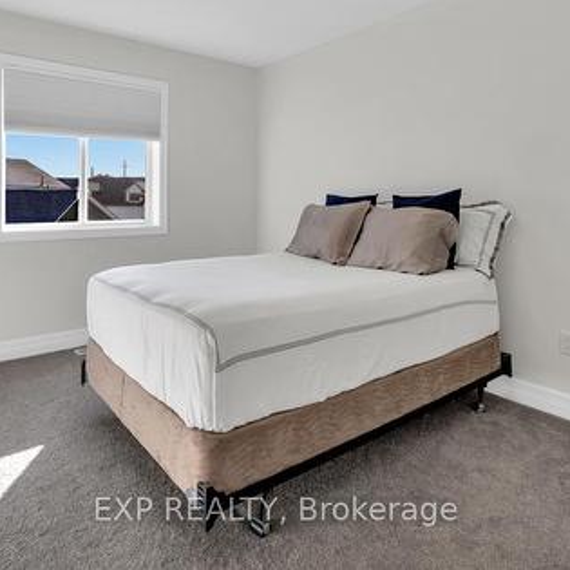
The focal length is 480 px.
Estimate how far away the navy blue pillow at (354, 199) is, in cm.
344.7
